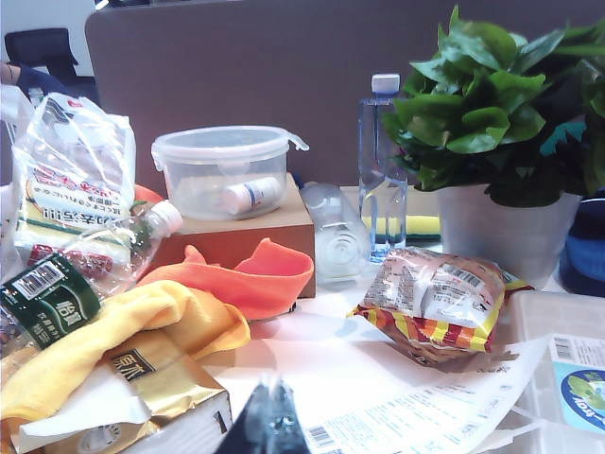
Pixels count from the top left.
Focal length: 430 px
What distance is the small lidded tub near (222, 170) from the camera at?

0.46 meters

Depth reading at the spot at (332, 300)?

0.48 meters

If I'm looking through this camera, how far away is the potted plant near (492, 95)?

0.35 meters

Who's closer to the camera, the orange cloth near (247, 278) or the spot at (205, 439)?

the spot at (205, 439)

